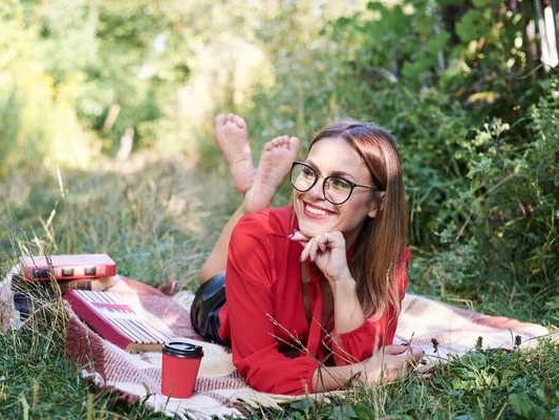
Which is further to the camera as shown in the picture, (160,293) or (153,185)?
(153,185)

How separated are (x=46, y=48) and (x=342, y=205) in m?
13.0

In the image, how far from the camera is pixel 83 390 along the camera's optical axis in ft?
7.78

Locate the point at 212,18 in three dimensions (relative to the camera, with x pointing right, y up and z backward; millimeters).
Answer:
(-1570, 4476, -16396)

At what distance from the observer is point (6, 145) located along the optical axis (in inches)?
284

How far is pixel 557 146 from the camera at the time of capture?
139 inches

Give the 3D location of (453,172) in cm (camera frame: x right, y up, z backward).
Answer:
(122, 26, -493)

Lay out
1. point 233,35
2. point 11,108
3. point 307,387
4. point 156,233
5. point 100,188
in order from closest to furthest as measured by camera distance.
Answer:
point 307,387, point 156,233, point 100,188, point 11,108, point 233,35

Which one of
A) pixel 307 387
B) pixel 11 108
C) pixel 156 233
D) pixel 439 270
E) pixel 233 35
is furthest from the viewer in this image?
pixel 233 35

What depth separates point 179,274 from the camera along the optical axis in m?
4.39

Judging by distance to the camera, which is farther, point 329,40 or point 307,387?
point 329,40

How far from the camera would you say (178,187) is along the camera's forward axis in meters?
6.49

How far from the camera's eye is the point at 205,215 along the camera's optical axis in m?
5.79

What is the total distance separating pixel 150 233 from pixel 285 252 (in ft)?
8.06

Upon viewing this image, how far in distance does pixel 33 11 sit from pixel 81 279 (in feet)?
42.2

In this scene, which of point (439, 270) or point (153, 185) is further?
point (153, 185)

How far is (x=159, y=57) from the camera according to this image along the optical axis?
20961 mm

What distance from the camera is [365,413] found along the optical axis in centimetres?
216

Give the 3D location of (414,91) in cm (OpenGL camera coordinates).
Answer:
(109, 95, -567)

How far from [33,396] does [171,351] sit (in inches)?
18.3

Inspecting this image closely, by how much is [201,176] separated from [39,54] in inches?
234

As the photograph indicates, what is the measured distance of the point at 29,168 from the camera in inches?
290

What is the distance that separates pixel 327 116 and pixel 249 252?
361 centimetres
